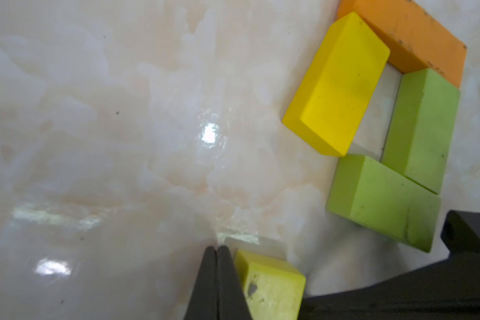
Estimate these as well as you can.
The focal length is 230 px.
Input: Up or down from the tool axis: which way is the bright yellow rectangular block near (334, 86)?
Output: up
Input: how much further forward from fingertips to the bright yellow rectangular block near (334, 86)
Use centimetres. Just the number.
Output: 3.8
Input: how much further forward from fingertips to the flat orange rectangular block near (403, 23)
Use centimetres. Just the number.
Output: 6.9
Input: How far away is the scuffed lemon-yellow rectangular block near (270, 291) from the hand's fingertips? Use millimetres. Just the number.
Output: 23
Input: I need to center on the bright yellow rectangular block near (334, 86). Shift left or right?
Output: right
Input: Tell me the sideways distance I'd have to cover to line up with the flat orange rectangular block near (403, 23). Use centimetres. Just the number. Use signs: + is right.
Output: 9.9
